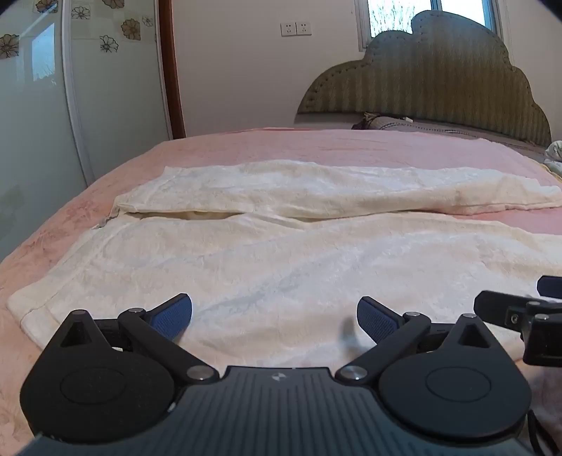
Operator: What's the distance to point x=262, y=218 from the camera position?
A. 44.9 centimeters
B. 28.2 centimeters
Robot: B
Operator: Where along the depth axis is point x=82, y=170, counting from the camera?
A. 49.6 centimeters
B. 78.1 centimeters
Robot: B
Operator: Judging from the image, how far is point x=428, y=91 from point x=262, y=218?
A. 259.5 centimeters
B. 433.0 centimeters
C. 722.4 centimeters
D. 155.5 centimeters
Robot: D
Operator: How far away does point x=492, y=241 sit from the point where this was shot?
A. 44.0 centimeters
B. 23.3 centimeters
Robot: B
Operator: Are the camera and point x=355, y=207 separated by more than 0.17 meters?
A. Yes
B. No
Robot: A
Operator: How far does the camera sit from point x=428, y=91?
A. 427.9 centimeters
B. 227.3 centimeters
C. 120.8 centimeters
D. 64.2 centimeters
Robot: C
